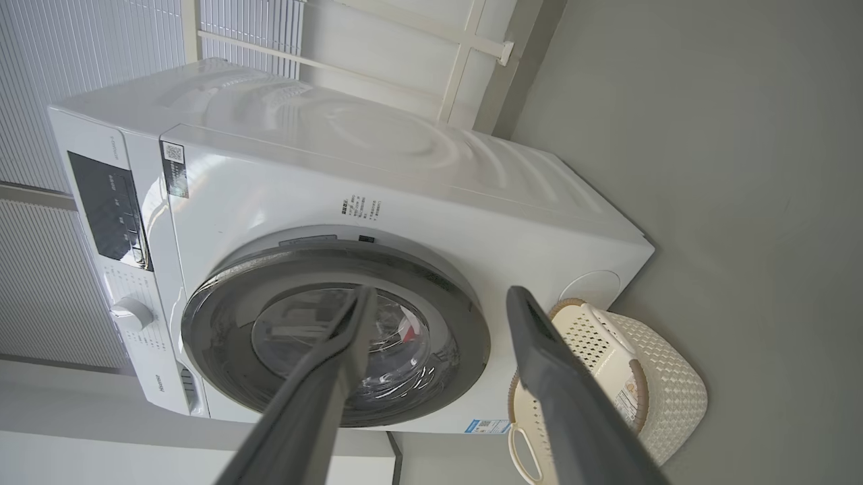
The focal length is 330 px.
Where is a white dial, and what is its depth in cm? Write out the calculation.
Pixel: (130, 312)
Endpoints: (118, 301), (142, 328)
Span in the image = sqrt((142 - 118)^2 + (328 - 301)^2) = 36 px
Real span: about 5.3 cm
Depth = focal length * real span / span in the image = 330 * 5.3 / 36 = 48.6 cm
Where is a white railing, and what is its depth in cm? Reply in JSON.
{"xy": [460, 36], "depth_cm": 99.0}
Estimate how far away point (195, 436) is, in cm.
162.7
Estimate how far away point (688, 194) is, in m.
0.474
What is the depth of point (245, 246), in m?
0.431
